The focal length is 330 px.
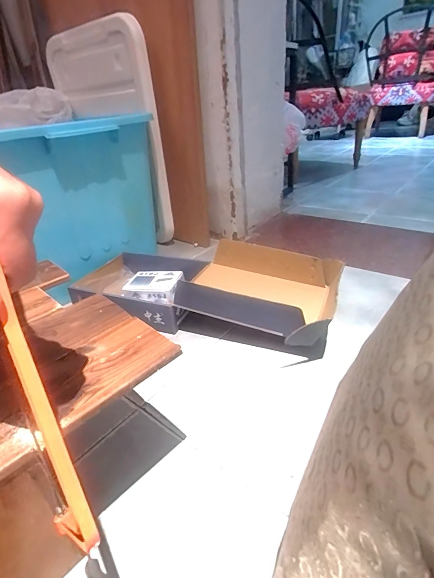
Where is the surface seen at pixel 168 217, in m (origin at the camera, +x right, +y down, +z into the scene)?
(-0.147, -0.219, 1.009)

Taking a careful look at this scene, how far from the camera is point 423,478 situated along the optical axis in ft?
0.44

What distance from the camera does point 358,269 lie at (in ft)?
2.64

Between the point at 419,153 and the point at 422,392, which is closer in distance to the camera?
the point at 422,392

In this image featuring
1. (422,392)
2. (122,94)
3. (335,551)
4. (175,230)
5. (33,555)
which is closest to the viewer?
(422,392)

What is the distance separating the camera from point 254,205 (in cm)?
110.2

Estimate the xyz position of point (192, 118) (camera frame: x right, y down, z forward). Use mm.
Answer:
(-67, -463, 897)

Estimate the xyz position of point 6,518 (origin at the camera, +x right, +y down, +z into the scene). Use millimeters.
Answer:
(-161, 176, 254)

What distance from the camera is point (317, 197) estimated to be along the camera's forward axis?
4.491 ft

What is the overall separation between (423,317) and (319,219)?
3.296ft

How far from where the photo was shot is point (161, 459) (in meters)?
0.42

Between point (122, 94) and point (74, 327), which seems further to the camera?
point (122, 94)

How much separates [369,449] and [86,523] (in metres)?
0.17

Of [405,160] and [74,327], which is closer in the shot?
[74,327]

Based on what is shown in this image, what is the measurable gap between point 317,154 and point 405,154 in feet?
1.77

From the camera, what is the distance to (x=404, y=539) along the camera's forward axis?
0.450 ft

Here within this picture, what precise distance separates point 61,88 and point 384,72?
2.27 metres

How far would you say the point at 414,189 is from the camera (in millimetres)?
1375

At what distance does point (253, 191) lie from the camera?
1.10 meters

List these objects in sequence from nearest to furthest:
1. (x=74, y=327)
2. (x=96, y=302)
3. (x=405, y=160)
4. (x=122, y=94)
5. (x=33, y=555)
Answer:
(x=33, y=555) → (x=74, y=327) → (x=96, y=302) → (x=122, y=94) → (x=405, y=160)

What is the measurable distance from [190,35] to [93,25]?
0.841 feet

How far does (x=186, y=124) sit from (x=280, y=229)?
1.397 feet

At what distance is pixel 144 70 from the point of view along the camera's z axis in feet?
2.70
